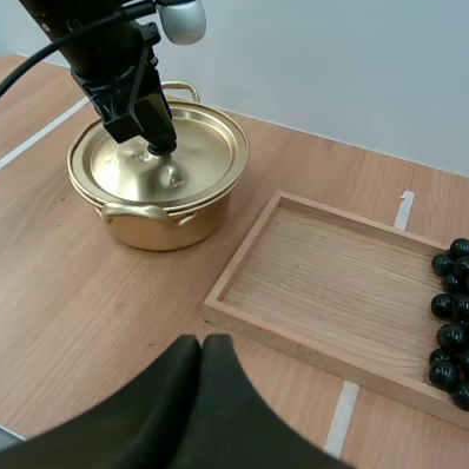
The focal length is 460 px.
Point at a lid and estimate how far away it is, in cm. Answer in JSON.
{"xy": [112, 172], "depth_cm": 41.5}
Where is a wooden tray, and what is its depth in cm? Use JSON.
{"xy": [329, 285], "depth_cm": 41.3}
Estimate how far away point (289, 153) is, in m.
0.562
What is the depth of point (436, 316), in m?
0.382
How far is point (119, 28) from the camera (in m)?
0.299
